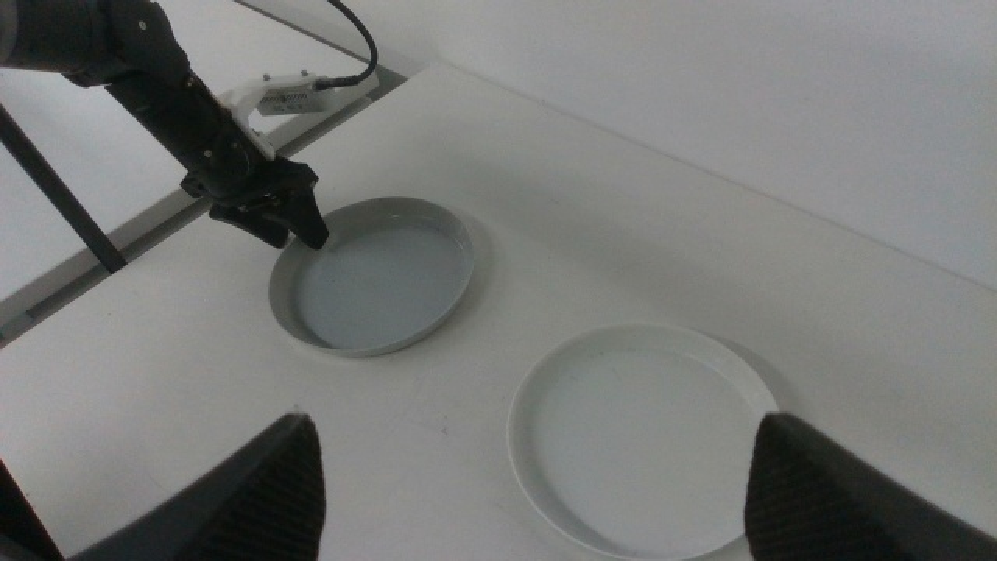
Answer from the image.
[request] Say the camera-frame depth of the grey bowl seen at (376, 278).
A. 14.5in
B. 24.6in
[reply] B
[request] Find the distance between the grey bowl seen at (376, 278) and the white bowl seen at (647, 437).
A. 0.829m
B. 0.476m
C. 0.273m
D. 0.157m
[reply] C
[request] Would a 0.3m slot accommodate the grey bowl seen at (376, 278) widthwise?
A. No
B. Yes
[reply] B
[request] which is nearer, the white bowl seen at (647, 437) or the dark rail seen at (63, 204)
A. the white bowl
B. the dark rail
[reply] A
